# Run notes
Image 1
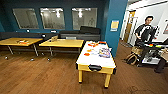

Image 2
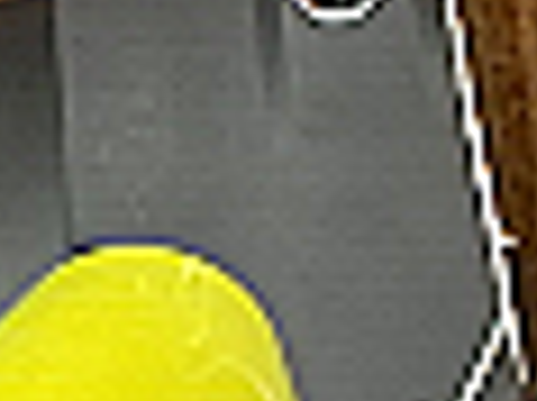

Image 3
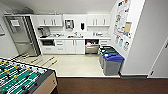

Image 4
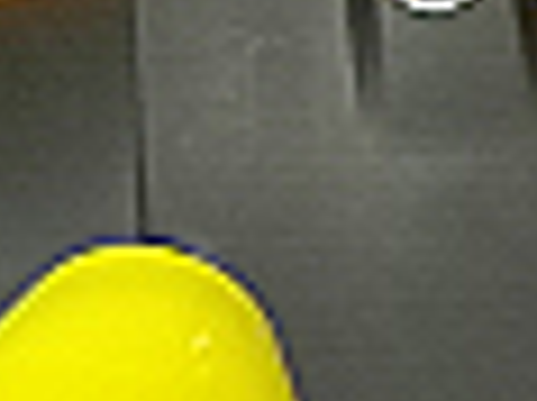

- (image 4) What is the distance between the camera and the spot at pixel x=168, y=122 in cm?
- 47.2 centimetres
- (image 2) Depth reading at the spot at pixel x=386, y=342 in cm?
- 41.7 centimetres
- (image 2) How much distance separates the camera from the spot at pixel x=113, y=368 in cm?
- 12.7 centimetres
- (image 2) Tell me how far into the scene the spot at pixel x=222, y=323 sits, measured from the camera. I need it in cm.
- 17.8 centimetres
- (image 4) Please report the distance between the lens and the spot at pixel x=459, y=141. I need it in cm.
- 42.6 centimetres
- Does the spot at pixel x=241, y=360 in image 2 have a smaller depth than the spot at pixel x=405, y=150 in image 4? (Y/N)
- Y
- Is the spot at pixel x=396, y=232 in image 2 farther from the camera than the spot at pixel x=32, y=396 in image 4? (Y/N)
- Y
